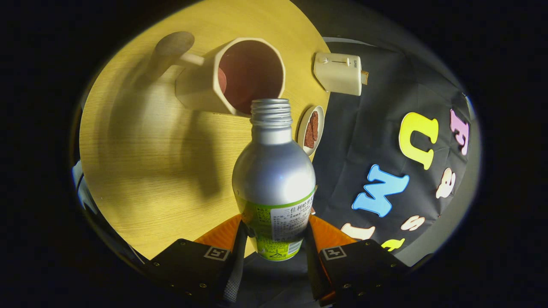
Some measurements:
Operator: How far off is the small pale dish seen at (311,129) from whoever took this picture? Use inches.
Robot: 19.8 inches
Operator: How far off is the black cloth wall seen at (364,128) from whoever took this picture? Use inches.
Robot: 24.2 inches
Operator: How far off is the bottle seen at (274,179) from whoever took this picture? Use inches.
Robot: 3.2 inches
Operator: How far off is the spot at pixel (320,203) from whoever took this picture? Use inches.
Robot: 30.2 inches
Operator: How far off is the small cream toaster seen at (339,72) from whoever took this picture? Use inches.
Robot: 13.2 inches
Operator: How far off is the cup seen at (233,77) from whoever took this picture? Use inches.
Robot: 7.0 inches
